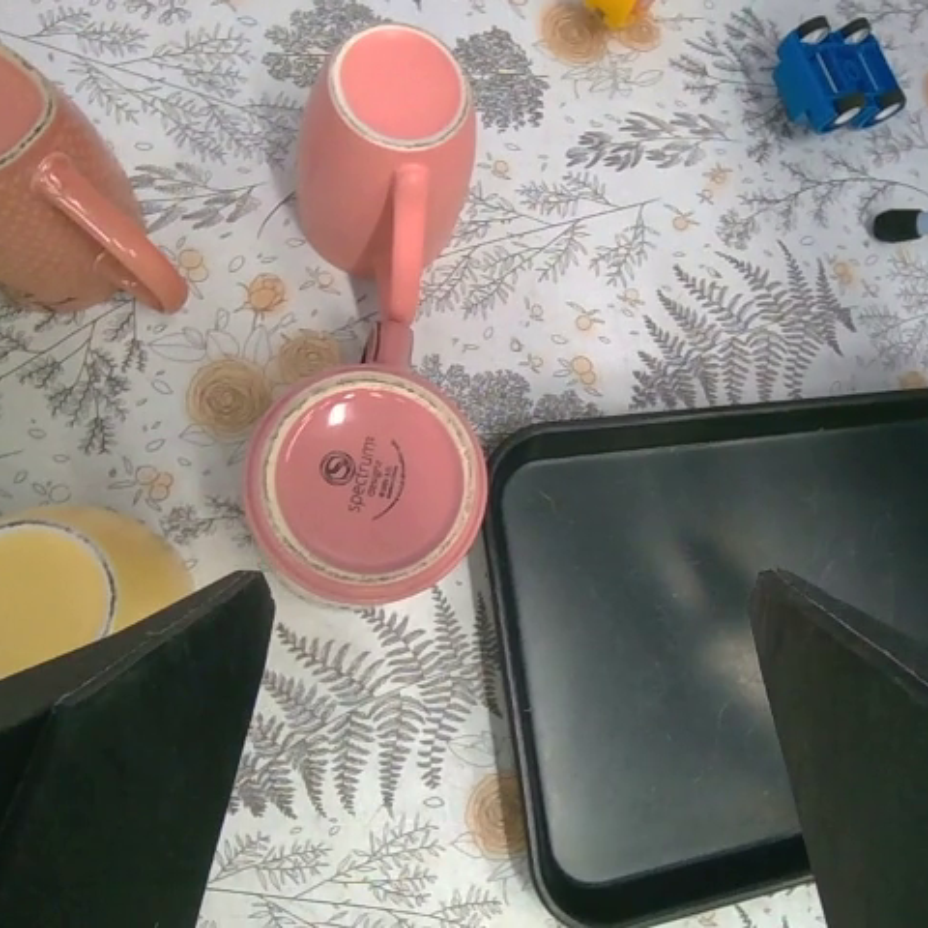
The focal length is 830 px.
### For a viewer looking at a mirror reflection of this photo, which item sits on the right-hand side, the plain pink mug at (x=389, y=130) or the pink ghost-print mug at (x=20, y=184)?
A. the plain pink mug
B. the pink ghost-print mug
B

### Moving a pointer leftward across the image, is the plain pink mug at (x=389, y=130) reached after the pink ghost-print mug at (x=20, y=184)?
A. yes
B. no
B

### Turning the photo upside down by spinning it 180 degrees, on which side would the black tray at (x=874, y=492) appear, right or left?
A. right
B. left
B

